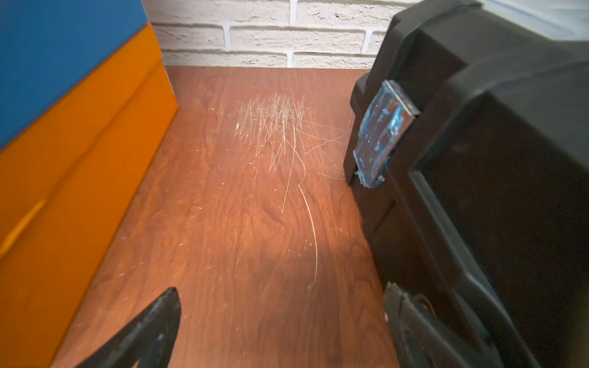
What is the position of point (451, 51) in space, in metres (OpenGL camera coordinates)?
(0.095, 0.070, -0.119)

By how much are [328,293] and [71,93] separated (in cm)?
26.0

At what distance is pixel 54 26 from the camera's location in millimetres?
145

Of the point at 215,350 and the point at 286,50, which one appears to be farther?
the point at 286,50

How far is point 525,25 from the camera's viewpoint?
107mm

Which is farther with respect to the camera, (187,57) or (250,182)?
(187,57)

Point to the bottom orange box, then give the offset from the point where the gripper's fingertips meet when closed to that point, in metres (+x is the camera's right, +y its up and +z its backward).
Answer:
(80, 175), offset (-0.174, 0.056, -0.078)

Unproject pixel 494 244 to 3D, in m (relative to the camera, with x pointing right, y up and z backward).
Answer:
(0.096, -0.027, -0.095)

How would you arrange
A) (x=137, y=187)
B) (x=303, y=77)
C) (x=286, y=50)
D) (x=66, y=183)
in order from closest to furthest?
1. (x=66, y=183)
2. (x=137, y=187)
3. (x=303, y=77)
4. (x=286, y=50)

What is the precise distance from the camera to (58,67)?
149 mm

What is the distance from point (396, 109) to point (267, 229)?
155 millimetres

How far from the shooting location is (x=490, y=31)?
109mm

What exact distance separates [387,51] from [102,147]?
10.20 inches

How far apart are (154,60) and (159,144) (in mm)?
100

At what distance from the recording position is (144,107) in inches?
9.85

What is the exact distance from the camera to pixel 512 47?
0.097m

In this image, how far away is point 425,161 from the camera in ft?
0.414

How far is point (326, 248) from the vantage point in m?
0.210
